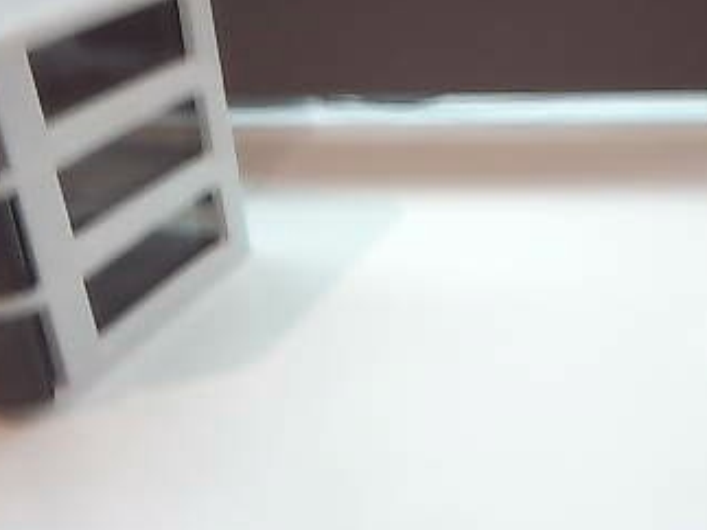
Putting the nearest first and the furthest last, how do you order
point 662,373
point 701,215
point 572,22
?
1. point 662,373
2. point 701,215
3. point 572,22

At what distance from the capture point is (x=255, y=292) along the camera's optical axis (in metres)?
0.51

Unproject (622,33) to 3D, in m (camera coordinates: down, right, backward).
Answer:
(-0.150, 0.174, -0.625)

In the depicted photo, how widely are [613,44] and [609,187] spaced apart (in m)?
0.11

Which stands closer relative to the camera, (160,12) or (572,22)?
(160,12)

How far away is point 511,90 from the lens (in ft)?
2.17

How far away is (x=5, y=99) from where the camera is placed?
381 millimetres

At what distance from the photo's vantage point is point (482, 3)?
634 millimetres

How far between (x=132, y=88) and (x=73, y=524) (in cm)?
18.3

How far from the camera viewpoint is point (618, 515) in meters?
0.34

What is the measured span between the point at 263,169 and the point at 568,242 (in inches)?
8.83

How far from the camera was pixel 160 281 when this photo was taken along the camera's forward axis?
489mm

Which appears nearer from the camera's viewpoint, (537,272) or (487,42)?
(537,272)

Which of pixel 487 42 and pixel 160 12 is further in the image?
pixel 487 42

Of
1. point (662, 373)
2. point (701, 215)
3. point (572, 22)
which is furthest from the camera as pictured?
point (572, 22)

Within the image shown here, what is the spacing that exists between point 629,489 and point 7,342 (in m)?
0.25

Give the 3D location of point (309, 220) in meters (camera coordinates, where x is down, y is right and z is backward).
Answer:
(-0.026, -0.025, -0.583)

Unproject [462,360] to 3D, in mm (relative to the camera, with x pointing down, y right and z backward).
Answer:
(42, 48, -433)

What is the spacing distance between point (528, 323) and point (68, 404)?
0.20 meters

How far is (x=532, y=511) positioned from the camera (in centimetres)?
34.5

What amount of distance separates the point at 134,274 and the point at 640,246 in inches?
9.93

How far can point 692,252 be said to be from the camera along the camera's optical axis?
49.7 cm

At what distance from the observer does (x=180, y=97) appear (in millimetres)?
475
